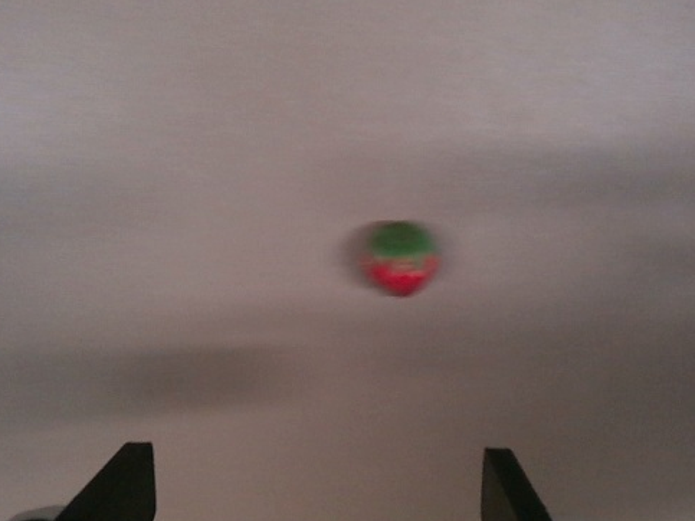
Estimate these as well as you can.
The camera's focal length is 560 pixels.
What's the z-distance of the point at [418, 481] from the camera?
29.0 centimetres.

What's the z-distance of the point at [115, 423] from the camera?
26.7 centimetres.

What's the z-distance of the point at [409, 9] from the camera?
24.3 centimetres.

